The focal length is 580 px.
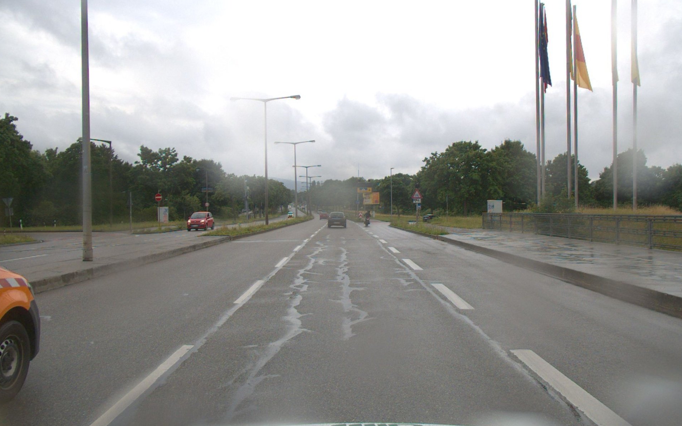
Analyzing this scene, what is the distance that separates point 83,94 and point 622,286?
12.3m

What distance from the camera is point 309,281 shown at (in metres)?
12.1

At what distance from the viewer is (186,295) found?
9942mm

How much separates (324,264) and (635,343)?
32.6ft

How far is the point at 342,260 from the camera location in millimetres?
17141

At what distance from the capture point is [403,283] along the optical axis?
12.4 metres

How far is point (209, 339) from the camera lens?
6764 millimetres

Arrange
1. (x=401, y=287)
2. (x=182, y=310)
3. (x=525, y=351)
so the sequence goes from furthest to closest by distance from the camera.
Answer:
1. (x=401, y=287)
2. (x=182, y=310)
3. (x=525, y=351)

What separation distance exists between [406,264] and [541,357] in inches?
394

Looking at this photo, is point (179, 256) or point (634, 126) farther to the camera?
point (634, 126)

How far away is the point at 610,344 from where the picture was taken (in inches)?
268

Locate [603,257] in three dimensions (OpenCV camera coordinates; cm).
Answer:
(701, 114, 1540)

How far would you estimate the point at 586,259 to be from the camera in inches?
596

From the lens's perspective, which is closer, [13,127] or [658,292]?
[658,292]

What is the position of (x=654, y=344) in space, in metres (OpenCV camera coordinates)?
(3.67, 1.47, 6.75)

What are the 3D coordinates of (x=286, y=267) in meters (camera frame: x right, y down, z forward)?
(-1.40, 1.34, 14.96)

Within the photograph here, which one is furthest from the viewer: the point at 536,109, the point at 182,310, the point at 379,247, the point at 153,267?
the point at 536,109

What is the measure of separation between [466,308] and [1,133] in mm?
68397

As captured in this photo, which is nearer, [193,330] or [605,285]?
[193,330]

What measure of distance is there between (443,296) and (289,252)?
993 cm

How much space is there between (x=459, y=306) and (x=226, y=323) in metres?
3.84

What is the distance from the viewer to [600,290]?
38.0 feet

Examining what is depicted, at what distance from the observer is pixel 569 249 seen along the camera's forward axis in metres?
18.6
